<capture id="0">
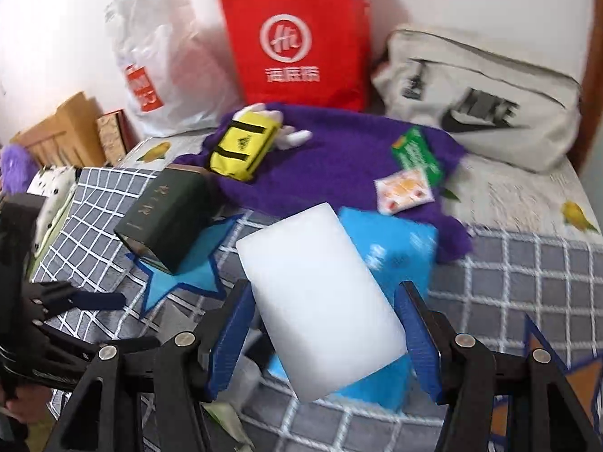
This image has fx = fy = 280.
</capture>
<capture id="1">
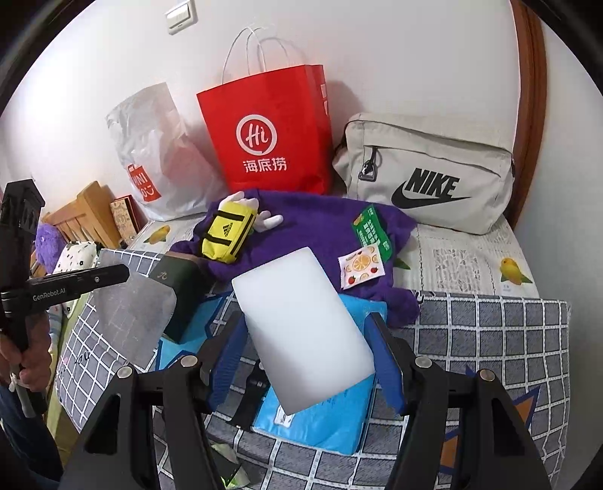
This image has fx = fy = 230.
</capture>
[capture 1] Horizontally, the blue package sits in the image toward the left.
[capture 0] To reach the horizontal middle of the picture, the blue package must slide left.
